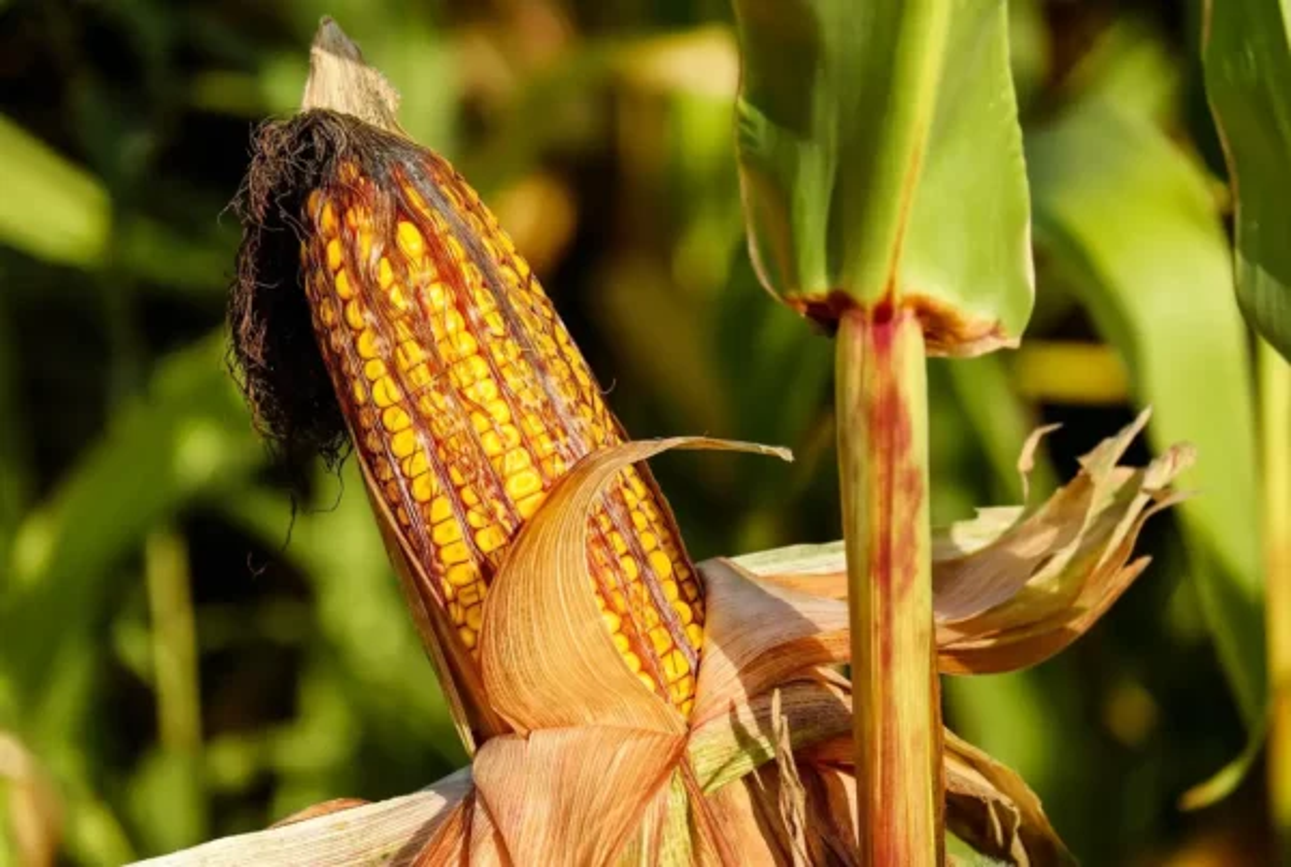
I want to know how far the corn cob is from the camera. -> Approx. 62.0cm
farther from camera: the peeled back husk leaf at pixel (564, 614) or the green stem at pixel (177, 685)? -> The green stem
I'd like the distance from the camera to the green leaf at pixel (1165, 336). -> Approx. 87.2cm
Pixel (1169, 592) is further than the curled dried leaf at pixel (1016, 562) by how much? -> Approx. 61.8cm
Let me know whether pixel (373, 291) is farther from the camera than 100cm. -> No
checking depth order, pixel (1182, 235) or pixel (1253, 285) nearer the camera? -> Pixel (1253, 285)
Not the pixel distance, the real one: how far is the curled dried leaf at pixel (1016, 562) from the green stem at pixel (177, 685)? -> Approx. 64.5cm
